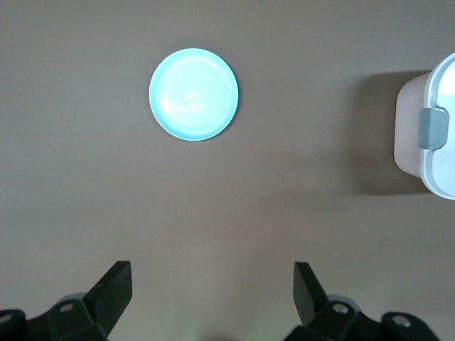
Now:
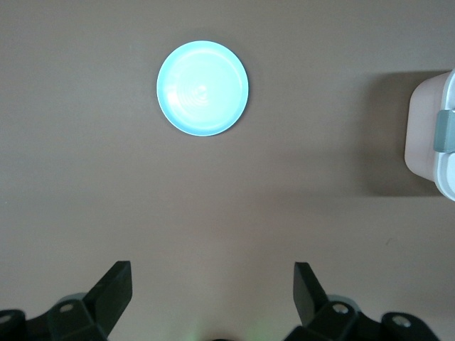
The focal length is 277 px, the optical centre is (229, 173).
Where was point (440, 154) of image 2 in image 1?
[425, 151]
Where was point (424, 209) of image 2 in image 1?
[415, 206]
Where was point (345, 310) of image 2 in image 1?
on the gripper
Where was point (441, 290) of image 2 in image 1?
[437, 287]
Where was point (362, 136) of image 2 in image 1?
[352, 136]
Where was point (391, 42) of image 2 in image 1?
[375, 44]
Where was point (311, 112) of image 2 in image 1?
[301, 114]
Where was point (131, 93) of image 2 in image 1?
[124, 101]
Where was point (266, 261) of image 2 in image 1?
[262, 262]
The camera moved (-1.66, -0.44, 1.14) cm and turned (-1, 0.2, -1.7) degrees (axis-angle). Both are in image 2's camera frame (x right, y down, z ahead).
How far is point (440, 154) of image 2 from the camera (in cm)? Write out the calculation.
In image 1: (425, 151)
Lens distortion: small
Corrected for the turn = (425, 151) rotated by (1, -0.2, 1.7) degrees = (424, 152)
Disparity in x = 424 − 440 = -16 px
Pixels from centre = 424 − 229 = 195 px
Depth = (focal length × move right − pixels from centre × move ahead) / disparity = (277 × (-1.66) − 195 × 1.14) / (-16) = (-459.82 − 222.3) / (-16) = -682.12 / (-16) = 42.6 cm
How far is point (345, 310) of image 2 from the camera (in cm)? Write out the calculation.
In image 1: it moves with the camera, so can't triangulate
Estimated depth ≈ 10.3 cm
